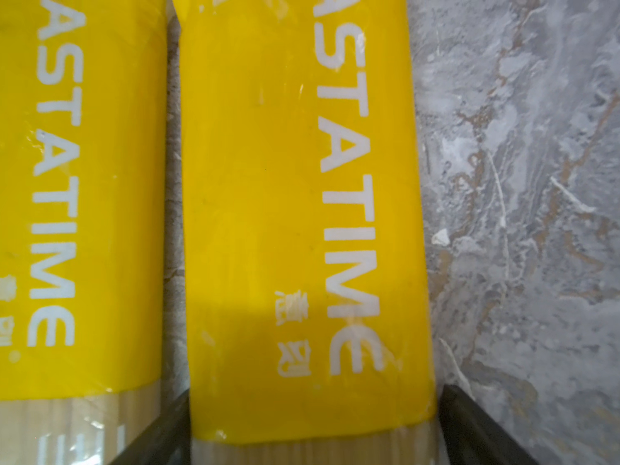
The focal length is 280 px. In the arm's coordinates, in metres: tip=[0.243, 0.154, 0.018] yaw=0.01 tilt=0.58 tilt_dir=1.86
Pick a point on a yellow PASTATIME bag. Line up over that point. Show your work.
Yellow PASTATIME bag: pixel (311, 330)
Going straight down, the gripper lands at: (317, 402)
Error right in the picture ≈ 0.002 m
Error up in the picture ≈ 0.026 m
Picture right, in the arm's axes = (cos(yaw), sin(yaw)) = (cos(0.01), sin(0.01)) = (1.000, 0.010)
Picture up, in the arm's axes = (-sin(yaw), cos(yaw)) = (-0.010, 1.000)
Move = error right * picture right + error up * picture up = 0.002 * (1.000, 0.010) + 0.026 * (-0.010, 1.000) = (0.002, 0.026) m
Target = tip + move = (0.243, 0.154) + (0.002, 0.026) = (0.245, 0.180) m
Length of the move = sqrt(0.002^2 + 0.026^2) = 0.026 m
Already lined up (within 0.02 m)? 0.026 >= 0.02, so no
